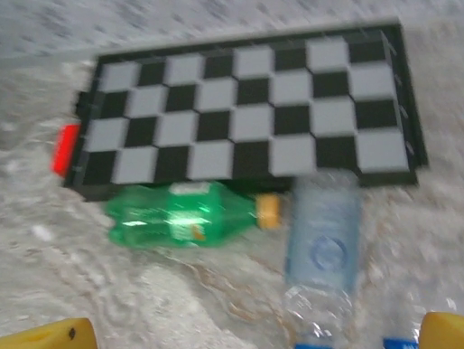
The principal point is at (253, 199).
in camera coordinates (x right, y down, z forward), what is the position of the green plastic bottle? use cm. -6.0, 1.3, 30.3
